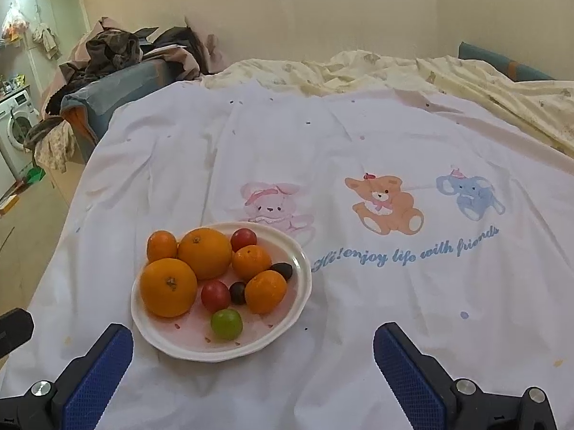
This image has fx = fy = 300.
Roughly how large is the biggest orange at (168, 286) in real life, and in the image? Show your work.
True size: about 6.1 cm
Opposite edges: (168, 258), (168, 317)
Size in pixels = 317 - 258 = 59 px
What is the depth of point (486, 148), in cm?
46.9
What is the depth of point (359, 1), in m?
1.131
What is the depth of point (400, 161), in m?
0.457
